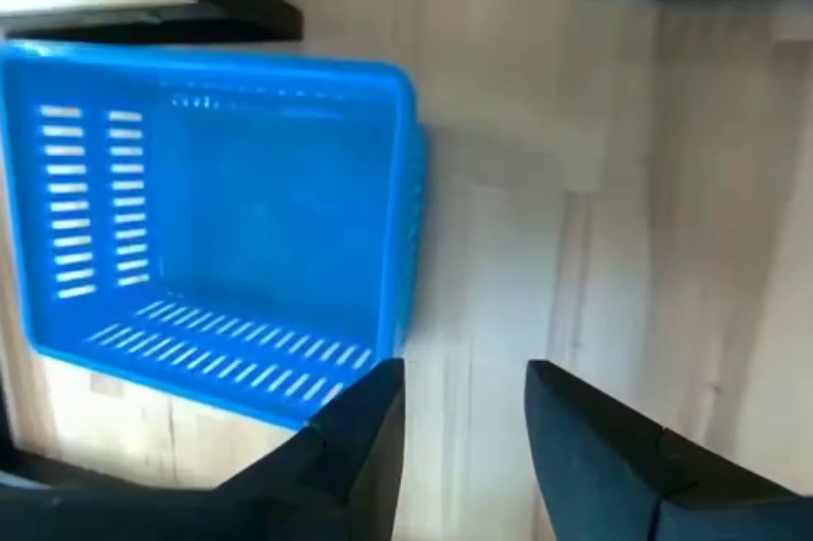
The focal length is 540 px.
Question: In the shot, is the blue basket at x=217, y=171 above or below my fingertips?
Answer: The blue basket at x=217, y=171 appears above the fingertips in the shot.

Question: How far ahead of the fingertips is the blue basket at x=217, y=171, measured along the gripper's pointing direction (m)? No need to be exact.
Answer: About 0.14 metres along the axis.

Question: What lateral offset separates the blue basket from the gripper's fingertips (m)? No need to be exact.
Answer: Maybe 0.10 metres to the left.

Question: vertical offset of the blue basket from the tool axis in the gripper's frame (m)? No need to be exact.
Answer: Jog 0.03 metres up.

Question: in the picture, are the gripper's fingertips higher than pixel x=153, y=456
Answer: Yes.

